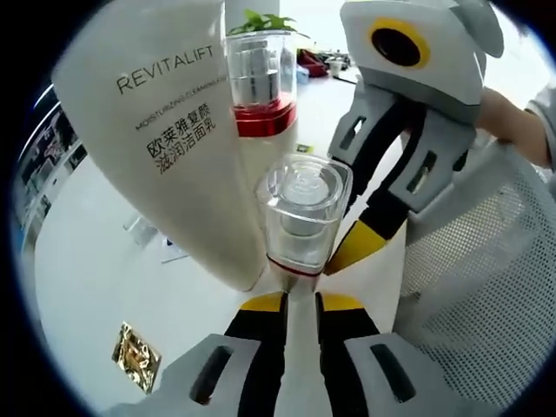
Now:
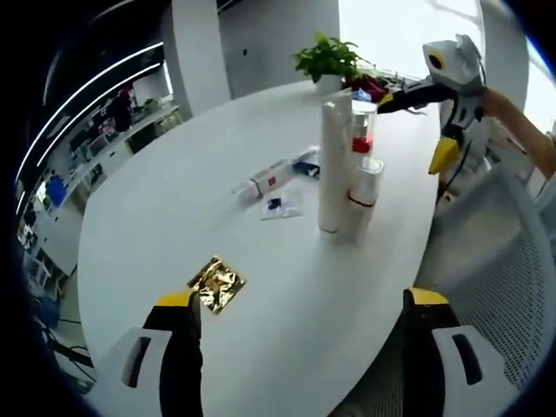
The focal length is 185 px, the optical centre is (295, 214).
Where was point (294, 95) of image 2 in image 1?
hidden
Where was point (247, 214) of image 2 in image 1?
[145, 256]
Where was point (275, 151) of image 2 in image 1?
hidden
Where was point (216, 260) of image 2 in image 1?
[126, 327]
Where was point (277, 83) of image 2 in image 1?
hidden
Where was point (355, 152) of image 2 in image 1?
[253, 138]
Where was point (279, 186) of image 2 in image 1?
hidden
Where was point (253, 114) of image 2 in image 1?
hidden
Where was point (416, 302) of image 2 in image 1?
on the gripper
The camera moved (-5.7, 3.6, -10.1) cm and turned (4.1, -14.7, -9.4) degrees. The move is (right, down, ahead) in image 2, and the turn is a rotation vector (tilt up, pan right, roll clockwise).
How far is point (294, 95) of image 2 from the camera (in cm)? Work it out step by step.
Same point in image 1: hidden, so can't triangulate
Estimated depth: about 87.7 cm
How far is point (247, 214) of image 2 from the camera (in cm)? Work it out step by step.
Same point in image 1: (145, 256)
Lens distortion: too large to triangulate
Estimated depth: about 29.6 cm
